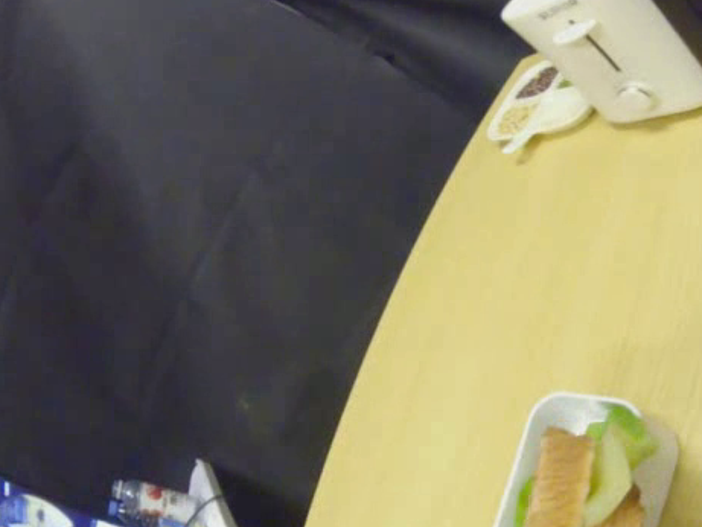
the point at (346,105) further than 0.3 m from cam
True or false?
Answer: True
need distance the point at (611,22) to the point at (597,44)
Answer in meters.
Answer: 0.028 m
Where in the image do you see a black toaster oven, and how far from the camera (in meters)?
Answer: I don't see a black toaster oven.
